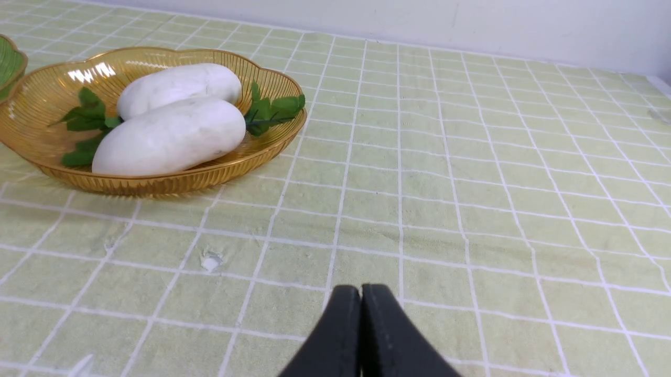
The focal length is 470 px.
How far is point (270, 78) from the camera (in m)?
0.488
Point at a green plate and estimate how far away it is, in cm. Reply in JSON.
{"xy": [12, 58], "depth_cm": 46.2}
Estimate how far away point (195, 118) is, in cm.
37.8
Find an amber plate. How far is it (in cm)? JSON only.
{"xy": [43, 95], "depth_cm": 42.5}
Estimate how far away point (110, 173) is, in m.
0.344
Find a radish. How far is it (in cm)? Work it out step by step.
Pixel: (180, 82)
Endpoints: (118, 98), (239, 79)
Size in the image = sqrt((239 - 118)^2 + (98 - 79)^2) = 122 px
Physical size: about 11.2 cm
Depth = focal length * physical size / size in the image = 470 * 11.2 / 122 = 43.1 cm
